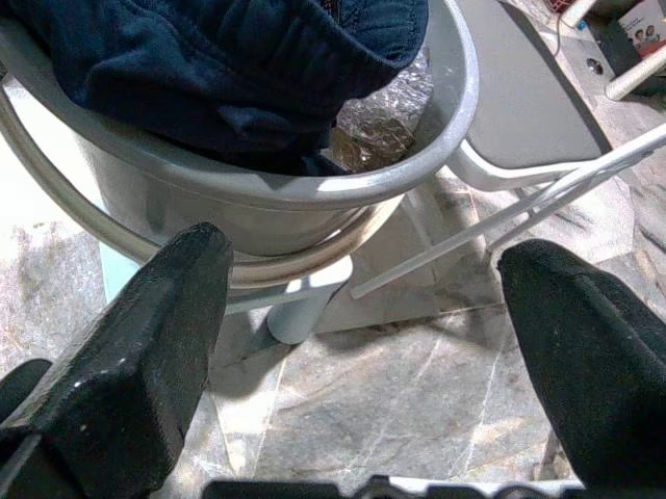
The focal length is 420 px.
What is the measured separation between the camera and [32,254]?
28.21 inches

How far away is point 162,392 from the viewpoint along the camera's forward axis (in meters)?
0.066

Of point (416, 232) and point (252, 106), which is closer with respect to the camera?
point (252, 106)

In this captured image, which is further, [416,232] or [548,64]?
[416,232]

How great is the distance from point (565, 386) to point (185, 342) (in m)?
0.069

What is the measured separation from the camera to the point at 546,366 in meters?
0.084

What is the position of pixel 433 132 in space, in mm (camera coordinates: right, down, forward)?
(75, -84, 312)

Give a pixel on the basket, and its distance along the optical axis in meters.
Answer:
[311, 191], 0.214 meters

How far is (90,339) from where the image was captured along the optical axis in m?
0.062

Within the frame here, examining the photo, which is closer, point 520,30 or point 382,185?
point 382,185

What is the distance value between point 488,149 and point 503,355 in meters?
0.587

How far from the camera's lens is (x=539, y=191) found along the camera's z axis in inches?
27.09

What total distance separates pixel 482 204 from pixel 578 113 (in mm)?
435

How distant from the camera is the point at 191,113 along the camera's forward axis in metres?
0.172

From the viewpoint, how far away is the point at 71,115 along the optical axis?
17.4 centimetres

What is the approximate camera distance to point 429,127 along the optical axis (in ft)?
1.047

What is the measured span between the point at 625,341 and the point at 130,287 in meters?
0.080

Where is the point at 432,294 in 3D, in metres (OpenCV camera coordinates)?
(0.231, 0.112, 0.977)
